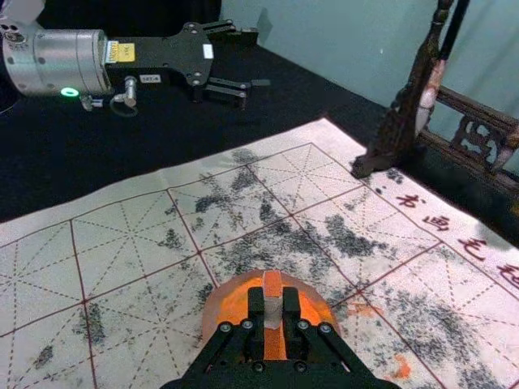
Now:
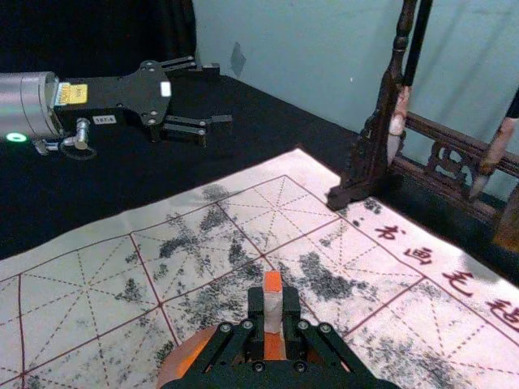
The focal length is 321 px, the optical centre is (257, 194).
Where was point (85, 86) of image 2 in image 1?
[132, 45]
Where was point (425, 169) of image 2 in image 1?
[451, 142]
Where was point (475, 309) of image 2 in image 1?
[486, 272]
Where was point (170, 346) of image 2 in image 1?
[210, 287]
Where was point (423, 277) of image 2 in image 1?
[440, 242]
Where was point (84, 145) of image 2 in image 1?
[133, 102]
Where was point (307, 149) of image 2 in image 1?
[333, 119]
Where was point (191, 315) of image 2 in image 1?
[227, 263]
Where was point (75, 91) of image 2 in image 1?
[123, 49]
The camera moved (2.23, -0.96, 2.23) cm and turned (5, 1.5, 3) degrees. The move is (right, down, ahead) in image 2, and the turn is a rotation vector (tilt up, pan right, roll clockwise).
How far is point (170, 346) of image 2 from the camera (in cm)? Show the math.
In image 1: (210, 287)
Lens distortion: small
Without the rotation = (210, 287) rotated by (-5, -1.5, -3) degrees = (206, 321)
Shift in x = 206 - 170 = 36 px
Pixels from centre = 206 - 257 = -51 px
Depth = (focal length * move right - pixels from centre * move ahead) / shift = (321 * 2.23 - (-51) * 2.23) / 36 = (715.83 - (-113.73)) / 36 = 829.56 / 36 = 23.0 cm
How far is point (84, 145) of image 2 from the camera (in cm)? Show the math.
In image 1: (133, 102)
Lens distortion: small
Without the rotation = (133, 102) rotated by (-5, -1.5, -3) degrees = (122, 138)
Shift in x = 122 - 84 = 38 px
Pixels from centre = 122 - 257 = -135 px
Depth = (focal length * move right - pixels from centre * move ahead) / shift = (321 * 2.23 - (-135) * 2.23) / 38 = (715.83 - (-301.05)) / 38 = 1016.88 / 38 = 26.8 cm
